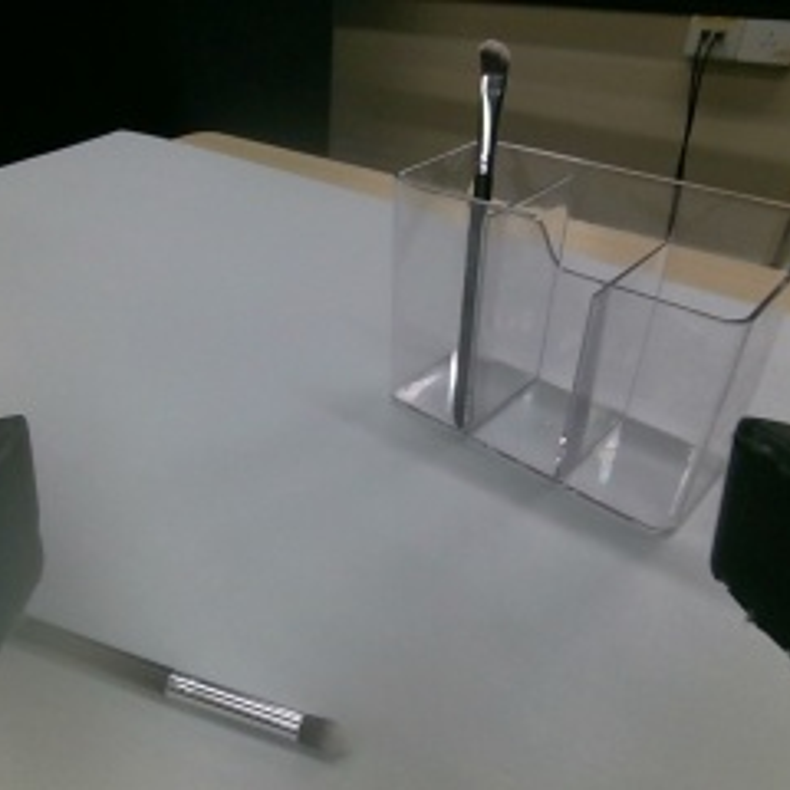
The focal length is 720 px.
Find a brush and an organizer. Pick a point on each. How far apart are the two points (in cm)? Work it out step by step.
Brush: at (495, 57), depth ≈ 28.4 cm
Organizer: at (587, 307), depth ≈ 22.6 cm
Offset across the image ≈ 10.8 cm
Depth offset = 28.4 - 22.6 = 5.8 cm
Straight-line distance = √(offset across the image² + depth offset²) = √(10.8² + 5.8²) = 12.3 cm
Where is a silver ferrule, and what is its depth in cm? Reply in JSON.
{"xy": [212, 699], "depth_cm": 20.1}
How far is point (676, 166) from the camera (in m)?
1.362
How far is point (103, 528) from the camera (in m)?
0.260
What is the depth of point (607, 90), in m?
1.376
